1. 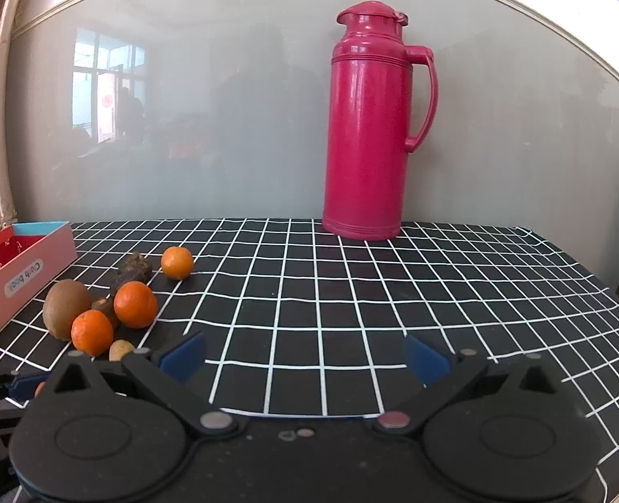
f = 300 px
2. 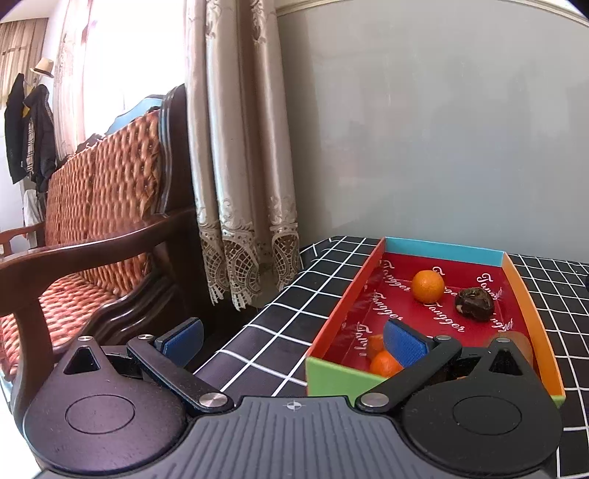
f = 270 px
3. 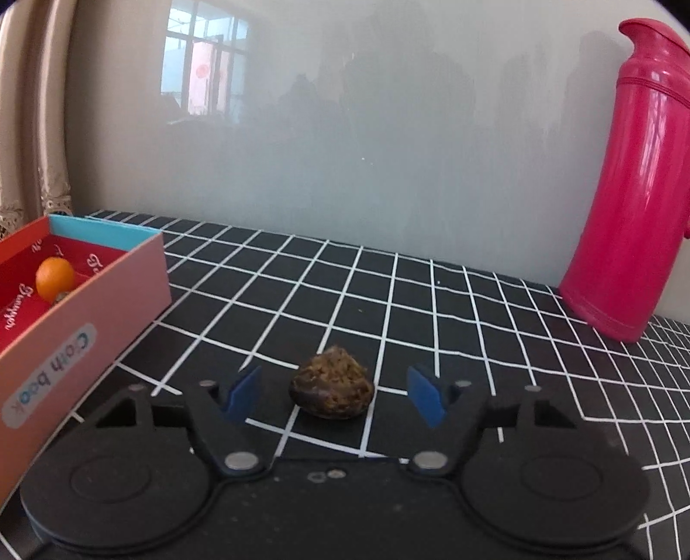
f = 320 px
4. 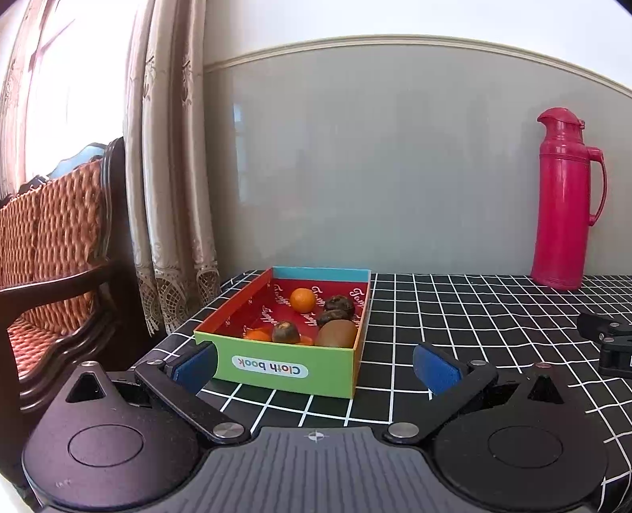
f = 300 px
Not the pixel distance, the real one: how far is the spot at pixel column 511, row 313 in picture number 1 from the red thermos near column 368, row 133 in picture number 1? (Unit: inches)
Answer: 12.2 inches
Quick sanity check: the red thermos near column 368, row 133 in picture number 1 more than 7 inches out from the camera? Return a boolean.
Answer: true
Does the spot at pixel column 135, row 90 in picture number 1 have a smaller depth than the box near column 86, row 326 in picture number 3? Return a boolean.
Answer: false
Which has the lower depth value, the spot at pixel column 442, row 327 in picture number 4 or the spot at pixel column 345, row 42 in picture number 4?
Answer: the spot at pixel column 442, row 327 in picture number 4
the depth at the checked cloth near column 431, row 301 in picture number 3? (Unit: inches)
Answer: 11.0 inches
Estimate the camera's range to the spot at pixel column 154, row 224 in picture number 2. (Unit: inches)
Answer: 20.2 inches
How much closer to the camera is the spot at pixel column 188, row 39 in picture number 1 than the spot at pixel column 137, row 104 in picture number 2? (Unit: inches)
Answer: 10.0 inches
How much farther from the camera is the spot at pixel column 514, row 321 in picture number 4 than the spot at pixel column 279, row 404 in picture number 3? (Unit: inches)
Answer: 8.4 inches
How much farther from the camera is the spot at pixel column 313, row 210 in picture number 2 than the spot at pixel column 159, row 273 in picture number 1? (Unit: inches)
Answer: 10.8 inches
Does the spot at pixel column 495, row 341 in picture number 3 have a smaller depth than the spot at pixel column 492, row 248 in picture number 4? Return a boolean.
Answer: true
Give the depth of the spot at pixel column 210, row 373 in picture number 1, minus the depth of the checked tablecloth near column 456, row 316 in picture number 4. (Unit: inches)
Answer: -8.5 inches
